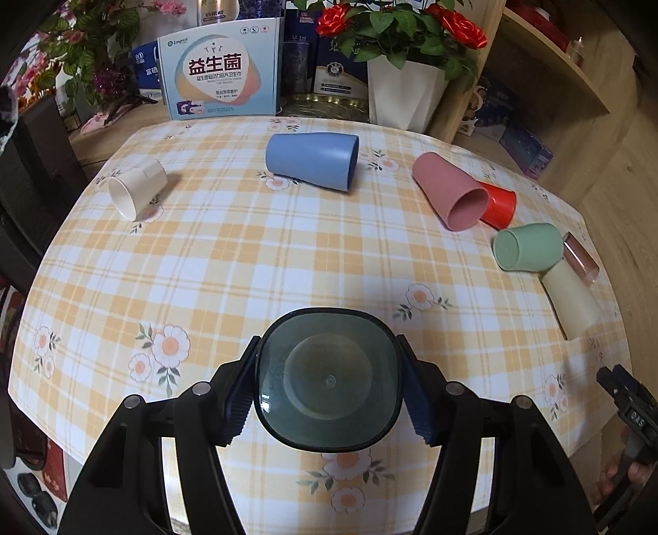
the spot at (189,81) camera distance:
14.7 inches
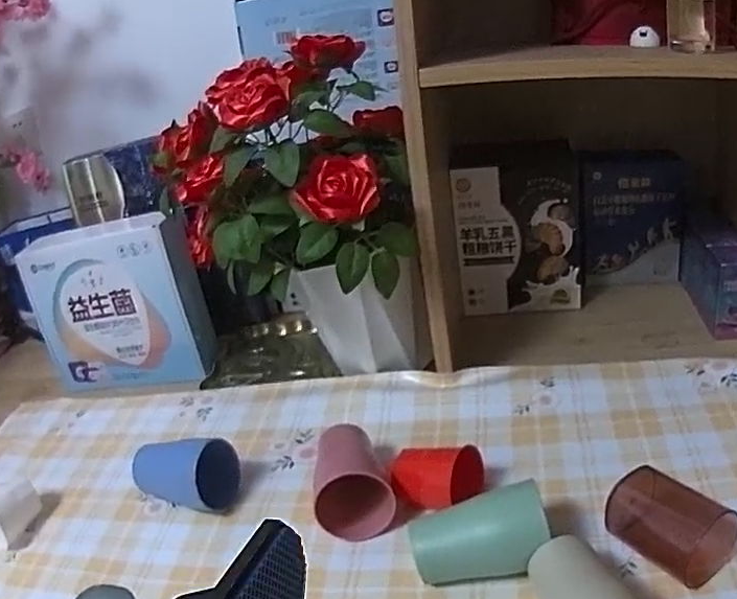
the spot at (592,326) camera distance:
33.5 inches
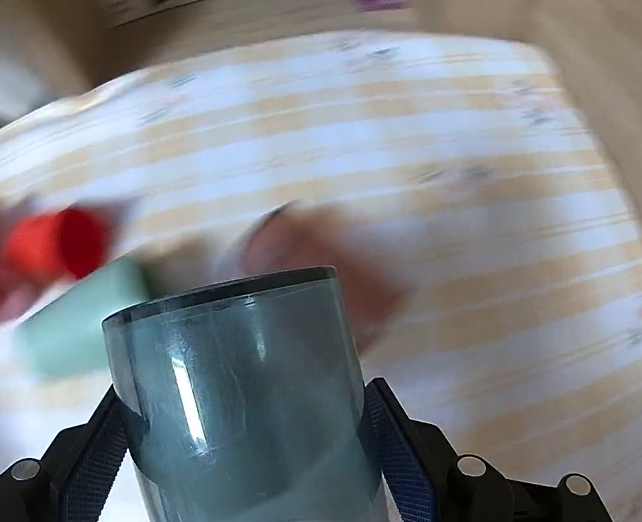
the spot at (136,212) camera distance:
12.0 inches
